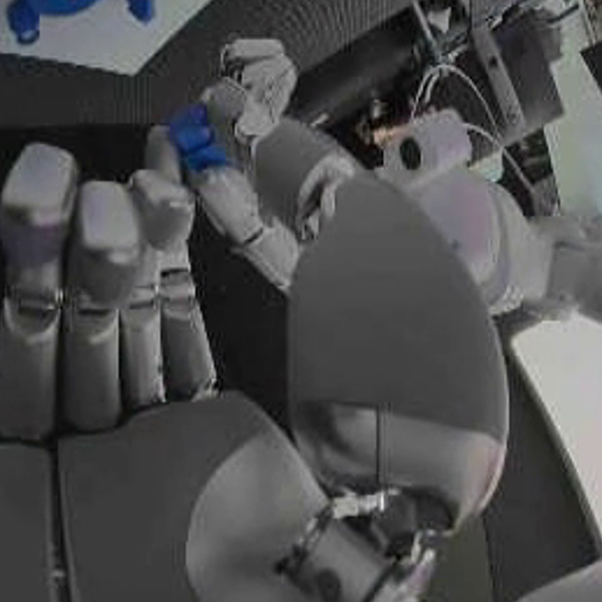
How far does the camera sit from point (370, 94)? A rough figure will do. 137 centimeters
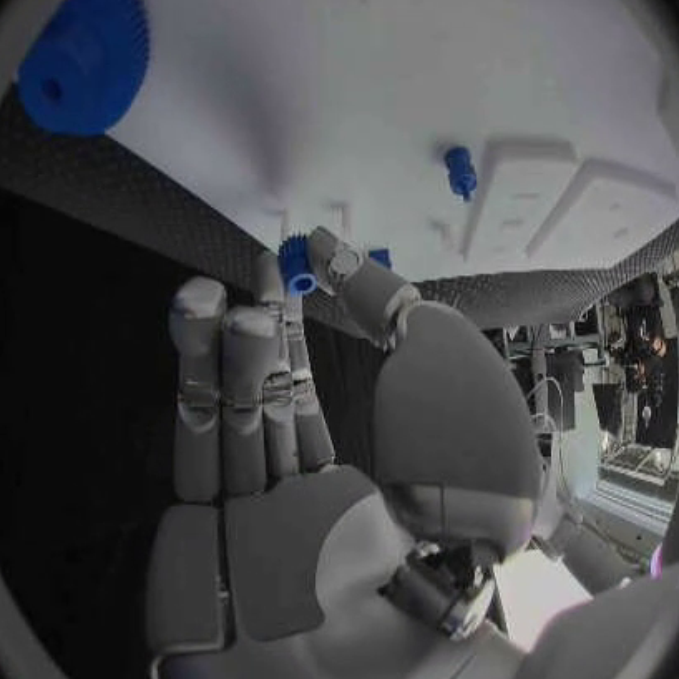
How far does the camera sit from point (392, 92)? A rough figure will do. 6 centimeters
